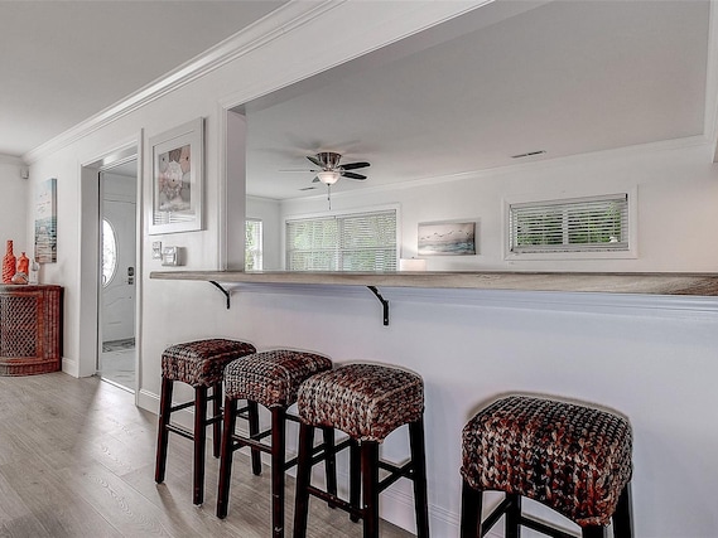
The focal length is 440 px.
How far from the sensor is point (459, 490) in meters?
1.67

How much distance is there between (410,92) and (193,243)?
1829 millimetres

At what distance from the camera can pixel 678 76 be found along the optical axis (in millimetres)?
2813

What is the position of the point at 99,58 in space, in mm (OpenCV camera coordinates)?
(-1594, -1292, 2700)

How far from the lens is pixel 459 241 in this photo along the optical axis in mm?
5795

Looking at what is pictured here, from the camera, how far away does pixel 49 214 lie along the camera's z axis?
15.4 feet

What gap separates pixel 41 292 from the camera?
14.5 feet

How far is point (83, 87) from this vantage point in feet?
10.4

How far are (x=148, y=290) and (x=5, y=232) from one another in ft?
10.4

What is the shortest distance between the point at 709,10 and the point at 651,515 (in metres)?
2.29

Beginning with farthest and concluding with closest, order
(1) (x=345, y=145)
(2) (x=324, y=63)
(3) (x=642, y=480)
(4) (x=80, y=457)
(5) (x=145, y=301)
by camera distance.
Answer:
(1) (x=345, y=145) → (5) (x=145, y=301) → (4) (x=80, y=457) → (2) (x=324, y=63) → (3) (x=642, y=480)

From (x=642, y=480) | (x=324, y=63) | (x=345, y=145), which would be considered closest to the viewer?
(x=642, y=480)

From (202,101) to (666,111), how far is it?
11.5 ft

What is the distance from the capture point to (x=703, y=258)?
4.12m

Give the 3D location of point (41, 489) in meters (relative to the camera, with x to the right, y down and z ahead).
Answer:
(-1.52, 1.05, 2.11)

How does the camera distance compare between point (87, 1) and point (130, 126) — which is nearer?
point (87, 1)

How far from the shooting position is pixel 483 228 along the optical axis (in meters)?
5.59

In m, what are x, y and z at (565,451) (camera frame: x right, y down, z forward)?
(0.49, 0.43, 1.03)

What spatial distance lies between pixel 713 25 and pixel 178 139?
305 cm

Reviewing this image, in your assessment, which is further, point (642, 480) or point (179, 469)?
point (179, 469)

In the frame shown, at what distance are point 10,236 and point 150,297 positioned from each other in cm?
322

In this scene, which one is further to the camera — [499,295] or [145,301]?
[145,301]

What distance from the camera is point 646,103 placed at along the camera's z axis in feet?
10.8
